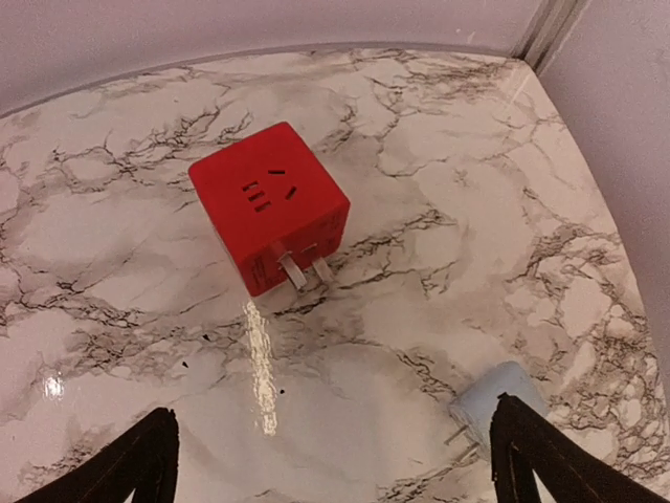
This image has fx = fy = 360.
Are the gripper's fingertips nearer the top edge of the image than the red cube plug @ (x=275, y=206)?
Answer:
no
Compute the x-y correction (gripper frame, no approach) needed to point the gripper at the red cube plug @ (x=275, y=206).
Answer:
0.023 m left / 0.035 m up
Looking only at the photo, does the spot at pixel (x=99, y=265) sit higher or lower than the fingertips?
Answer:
higher
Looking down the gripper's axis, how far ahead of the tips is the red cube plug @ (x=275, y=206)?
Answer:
0.090 m
